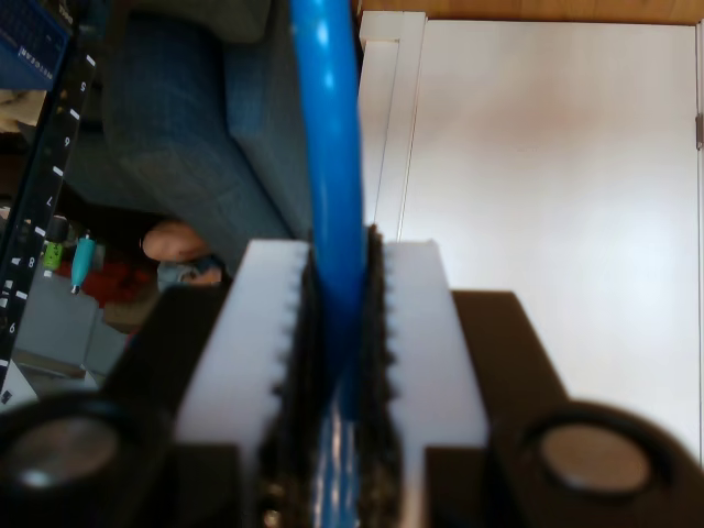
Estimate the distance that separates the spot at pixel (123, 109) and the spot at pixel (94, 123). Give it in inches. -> 27.5 inches
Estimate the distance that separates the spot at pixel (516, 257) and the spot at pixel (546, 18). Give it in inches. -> 28.6 inches
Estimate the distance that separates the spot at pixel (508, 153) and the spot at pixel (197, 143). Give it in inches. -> 40.3 inches
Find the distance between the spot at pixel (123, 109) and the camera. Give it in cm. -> 104.3 centimetres
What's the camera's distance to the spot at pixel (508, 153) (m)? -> 1.838 metres
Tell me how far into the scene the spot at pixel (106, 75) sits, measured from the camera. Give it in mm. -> 1089 millimetres
